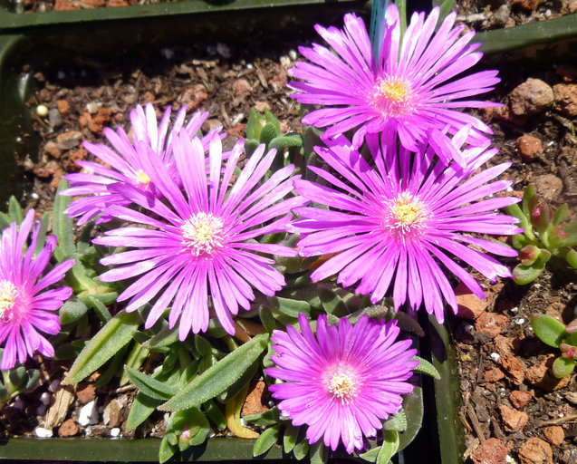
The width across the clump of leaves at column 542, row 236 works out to 1.4 centimeters.
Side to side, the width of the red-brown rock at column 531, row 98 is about 1.1 centimeters.
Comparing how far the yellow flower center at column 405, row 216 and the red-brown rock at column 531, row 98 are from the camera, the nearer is the yellow flower center.
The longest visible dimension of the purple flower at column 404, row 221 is 4.5 centimeters.
